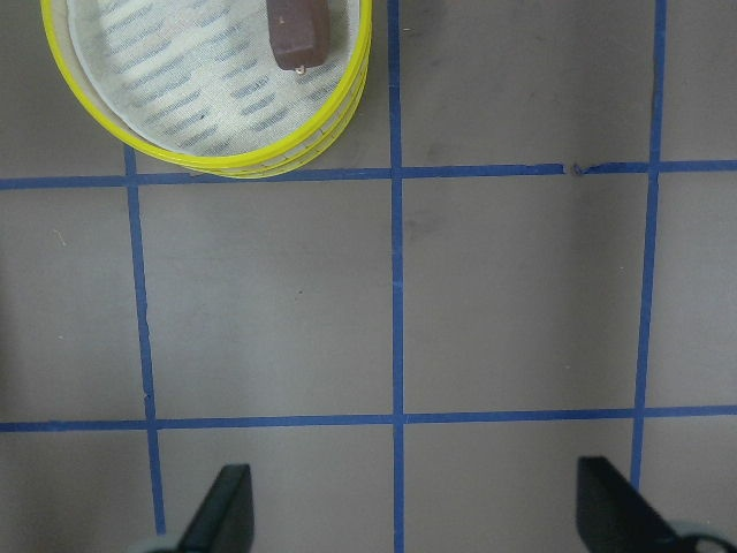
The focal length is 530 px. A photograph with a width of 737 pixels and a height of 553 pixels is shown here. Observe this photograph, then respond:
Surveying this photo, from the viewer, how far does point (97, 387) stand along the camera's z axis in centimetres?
52.0

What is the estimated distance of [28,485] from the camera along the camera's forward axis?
0.536 m

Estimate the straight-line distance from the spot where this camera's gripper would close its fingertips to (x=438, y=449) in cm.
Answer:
39.3

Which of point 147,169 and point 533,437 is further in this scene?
point 533,437

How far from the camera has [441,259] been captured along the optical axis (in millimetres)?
502

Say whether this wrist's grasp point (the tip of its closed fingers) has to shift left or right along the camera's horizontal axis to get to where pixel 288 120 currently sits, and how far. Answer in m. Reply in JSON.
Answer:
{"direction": "left", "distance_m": 0.076}

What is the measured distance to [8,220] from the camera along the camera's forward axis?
494mm

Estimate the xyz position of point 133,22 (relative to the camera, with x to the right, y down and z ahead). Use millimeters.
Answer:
(-177, -182, 386)

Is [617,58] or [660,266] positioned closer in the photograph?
[617,58]

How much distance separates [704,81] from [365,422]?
0.445 meters

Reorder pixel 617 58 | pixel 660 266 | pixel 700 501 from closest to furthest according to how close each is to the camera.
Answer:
pixel 617 58 → pixel 660 266 → pixel 700 501

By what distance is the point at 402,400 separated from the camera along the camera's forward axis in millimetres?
523

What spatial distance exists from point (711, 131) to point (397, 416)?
1.293 feet

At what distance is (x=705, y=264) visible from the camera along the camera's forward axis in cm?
50.3

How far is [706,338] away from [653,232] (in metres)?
0.119

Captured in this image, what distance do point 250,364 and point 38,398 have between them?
0.213 metres

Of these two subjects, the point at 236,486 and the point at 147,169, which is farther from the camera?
the point at 147,169

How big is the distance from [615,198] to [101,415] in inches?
21.11

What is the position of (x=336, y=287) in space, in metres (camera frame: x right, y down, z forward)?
(-0.037, 0.014, 0.505)

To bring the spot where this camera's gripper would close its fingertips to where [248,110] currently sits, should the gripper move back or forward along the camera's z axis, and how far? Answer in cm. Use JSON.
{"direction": "forward", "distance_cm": 23.7}

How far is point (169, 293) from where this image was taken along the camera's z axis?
50.6 cm

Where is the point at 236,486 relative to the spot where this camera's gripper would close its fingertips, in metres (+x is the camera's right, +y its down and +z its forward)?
(-0.045, -0.008, -0.029)

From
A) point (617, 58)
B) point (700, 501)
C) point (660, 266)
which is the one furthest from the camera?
point (700, 501)

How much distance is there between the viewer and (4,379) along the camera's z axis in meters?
0.518

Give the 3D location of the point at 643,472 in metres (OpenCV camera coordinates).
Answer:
(0.271, 0.202, 0.537)

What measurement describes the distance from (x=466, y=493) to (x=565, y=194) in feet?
1.022

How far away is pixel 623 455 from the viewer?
0.533 meters
